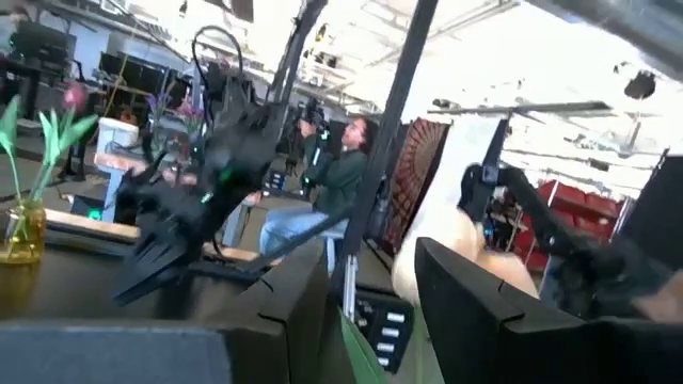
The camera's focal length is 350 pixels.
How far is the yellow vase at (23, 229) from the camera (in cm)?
61.1
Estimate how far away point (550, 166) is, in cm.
442.5
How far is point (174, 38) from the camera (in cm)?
464.9
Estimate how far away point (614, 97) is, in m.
3.634
